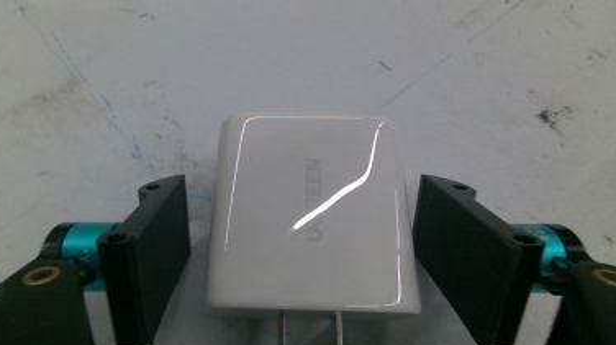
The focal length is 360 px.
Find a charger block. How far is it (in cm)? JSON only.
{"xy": [312, 254], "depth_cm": 7.8}
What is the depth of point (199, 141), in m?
0.120
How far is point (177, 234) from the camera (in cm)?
8.7
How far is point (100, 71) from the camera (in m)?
0.133
